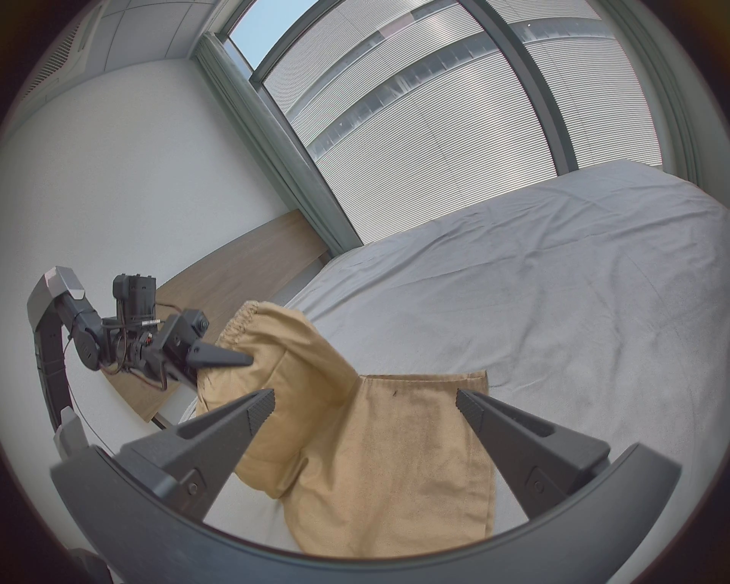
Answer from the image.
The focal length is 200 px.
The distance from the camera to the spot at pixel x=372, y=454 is 0.7 feet.
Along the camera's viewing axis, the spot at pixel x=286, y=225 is 4.1 feet out.
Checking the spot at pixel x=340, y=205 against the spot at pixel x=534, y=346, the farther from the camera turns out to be the spot at pixel x=340, y=205.
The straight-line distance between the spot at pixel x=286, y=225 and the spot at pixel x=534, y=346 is 4.6 feet.
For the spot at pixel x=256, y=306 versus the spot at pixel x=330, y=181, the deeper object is the spot at pixel x=330, y=181.
